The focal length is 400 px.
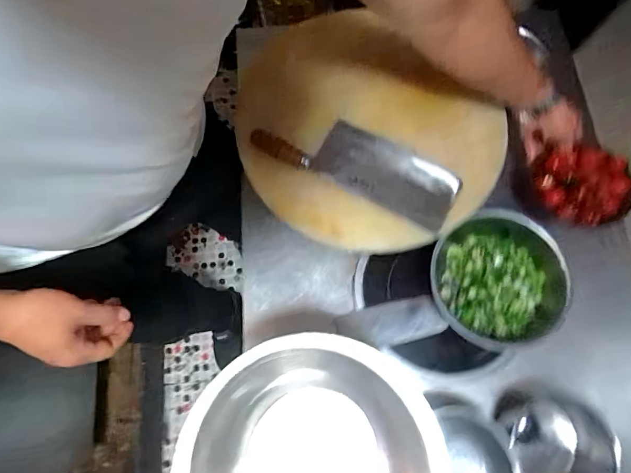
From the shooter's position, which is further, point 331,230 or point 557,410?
point 557,410

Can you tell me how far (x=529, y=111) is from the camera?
26.07 inches

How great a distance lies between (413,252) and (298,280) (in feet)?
0.742

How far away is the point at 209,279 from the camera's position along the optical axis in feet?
5.108

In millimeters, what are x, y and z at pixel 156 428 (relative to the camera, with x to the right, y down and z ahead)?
(-575, 690, 1429)

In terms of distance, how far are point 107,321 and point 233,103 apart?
0.498 m

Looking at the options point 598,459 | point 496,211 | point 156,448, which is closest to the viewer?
point 598,459

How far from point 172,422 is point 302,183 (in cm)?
121.2

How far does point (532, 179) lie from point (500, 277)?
7.93 inches

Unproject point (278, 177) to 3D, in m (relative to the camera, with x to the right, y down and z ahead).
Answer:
(-0.059, -0.095, 0.635)

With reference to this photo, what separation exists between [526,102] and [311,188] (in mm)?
389

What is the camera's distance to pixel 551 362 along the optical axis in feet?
2.849

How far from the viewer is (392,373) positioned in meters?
0.434

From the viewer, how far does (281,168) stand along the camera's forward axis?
0.634 metres

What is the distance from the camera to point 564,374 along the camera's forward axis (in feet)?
2.759

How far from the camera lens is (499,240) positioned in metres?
0.745

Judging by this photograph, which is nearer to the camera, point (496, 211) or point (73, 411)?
point (496, 211)

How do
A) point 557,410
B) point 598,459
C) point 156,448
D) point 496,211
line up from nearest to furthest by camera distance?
point 598,459 < point 557,410 < point 496,211 < point 156,448

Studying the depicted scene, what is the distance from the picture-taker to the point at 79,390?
1.190 metres

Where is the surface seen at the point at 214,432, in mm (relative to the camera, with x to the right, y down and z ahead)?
(-110, 214, 432)

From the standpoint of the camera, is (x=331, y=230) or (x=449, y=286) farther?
(x=449, y=286)

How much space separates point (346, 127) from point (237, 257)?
3.299ft

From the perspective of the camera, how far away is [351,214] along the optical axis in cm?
62.1
